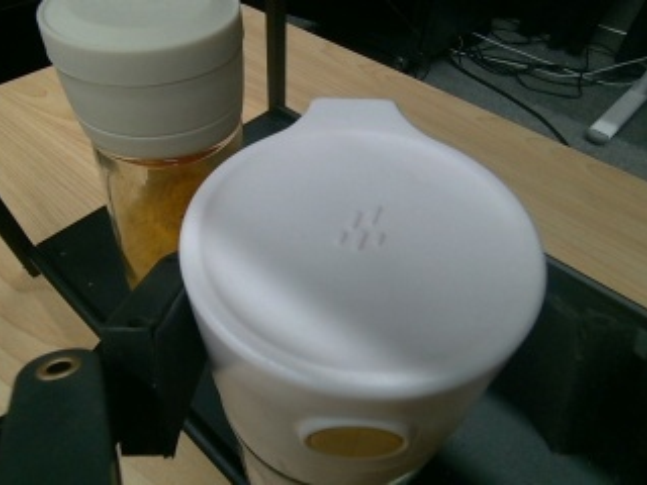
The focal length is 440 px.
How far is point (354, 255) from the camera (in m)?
0.068
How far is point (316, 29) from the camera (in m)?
1.741
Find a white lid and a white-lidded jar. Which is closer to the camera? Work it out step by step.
White lid: at (362, 249), depth ≈ 6.8 cm
White-lidded jar: at (144, 55), depth ≈ 11.1 cm
Compare the depths: 6.8 < 11.1
Closer to the camera: white lid
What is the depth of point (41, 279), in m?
0.244
